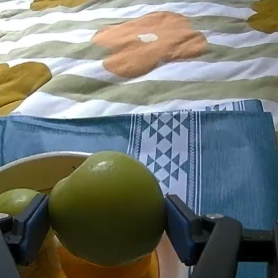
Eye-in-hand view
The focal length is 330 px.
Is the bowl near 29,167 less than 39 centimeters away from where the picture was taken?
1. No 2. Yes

2

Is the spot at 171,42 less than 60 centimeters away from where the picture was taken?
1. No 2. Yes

1

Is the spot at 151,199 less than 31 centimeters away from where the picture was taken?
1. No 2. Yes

2

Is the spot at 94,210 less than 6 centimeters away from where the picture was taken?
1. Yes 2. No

2

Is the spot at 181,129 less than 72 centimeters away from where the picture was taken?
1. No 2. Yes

2

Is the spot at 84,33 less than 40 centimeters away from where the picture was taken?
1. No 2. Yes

1

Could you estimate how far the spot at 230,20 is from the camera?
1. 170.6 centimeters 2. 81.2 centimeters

2

